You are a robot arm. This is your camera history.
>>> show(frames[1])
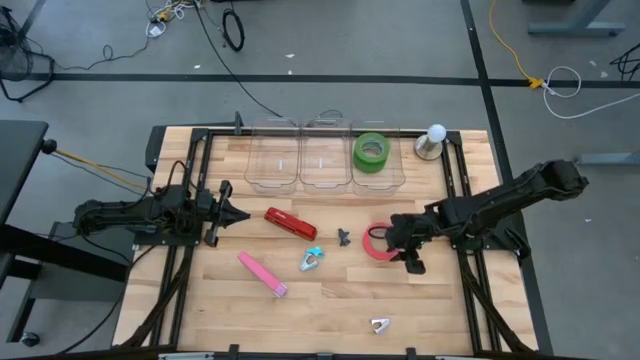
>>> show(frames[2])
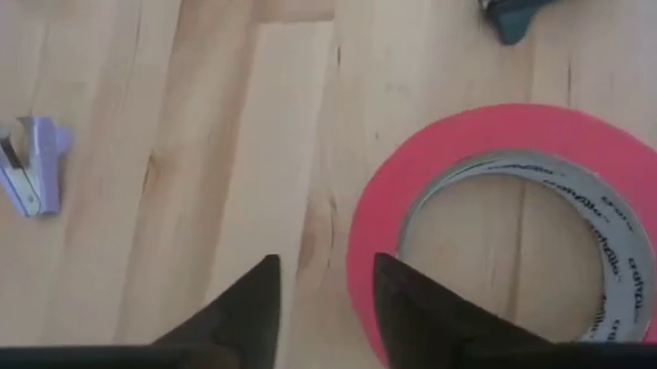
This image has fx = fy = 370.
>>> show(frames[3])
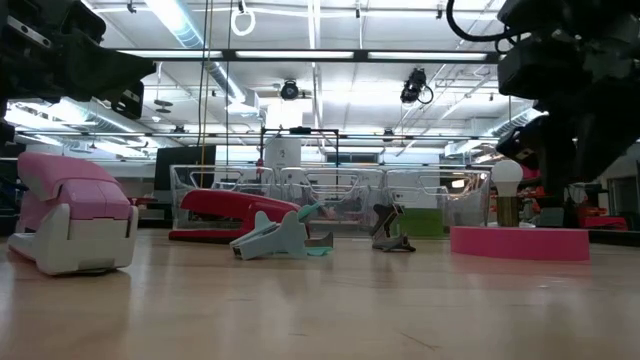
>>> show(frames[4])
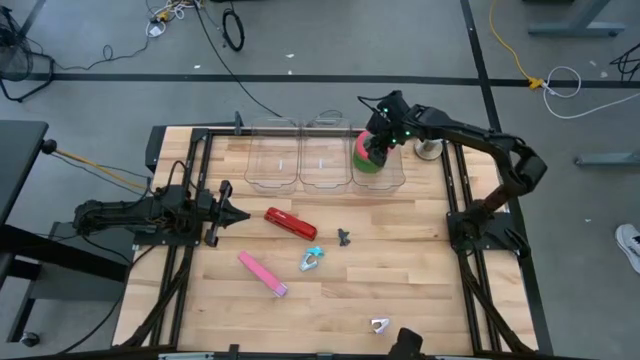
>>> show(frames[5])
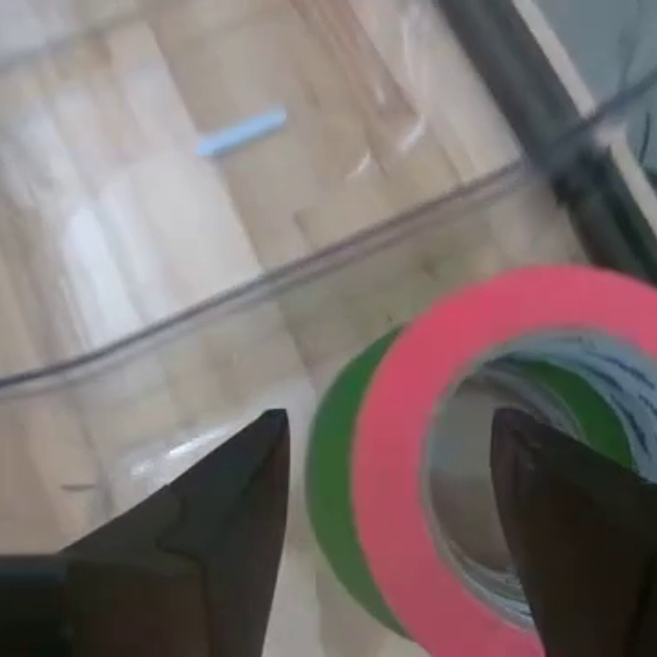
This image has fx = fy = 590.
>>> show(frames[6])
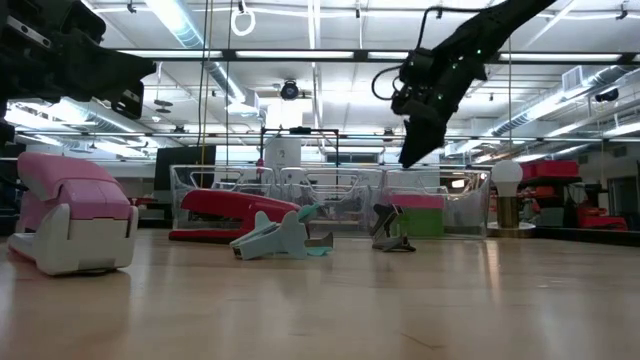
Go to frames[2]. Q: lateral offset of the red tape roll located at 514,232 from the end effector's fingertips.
8.0 cm right

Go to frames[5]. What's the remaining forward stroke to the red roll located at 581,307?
7.1 cm

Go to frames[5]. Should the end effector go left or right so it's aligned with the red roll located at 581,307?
right

